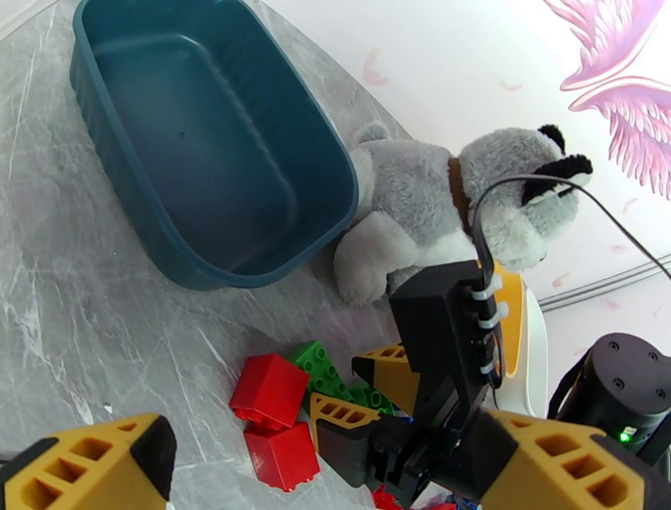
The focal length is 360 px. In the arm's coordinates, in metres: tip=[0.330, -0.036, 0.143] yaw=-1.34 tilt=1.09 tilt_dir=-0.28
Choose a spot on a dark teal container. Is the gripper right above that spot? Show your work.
Dark teal container: at (169, 126)
Where the gripper would land: (171, 410)
Error right in the picture ≈ -0.040 m
Error up in the picture ≈ 0.193 m
Picture right, in the arm's axes = (cos(yaw), sin(yaw)) = (cos(-1.34), sin(-1.34)) = (0.229, -0.973)
Picture up, in the arm's axes = (-sin(yaw), cos(yaw)) = (0.973, 0.229)
Move = error right × picture right + error up × picture up = -0.040 × (0.229, -0.973) + 0.193 × (0.973, 0.229) = (0.179, 0.083) m
Target = tip + move = (0.330, -0.036) + (0.179, 0.083) = (0.509, 0.047) m
Distance to move = √(0.179² + 0.083²) = 0.197 m
Lined up (within 0.02 m)? 0.197 ≥ 0.02, so no
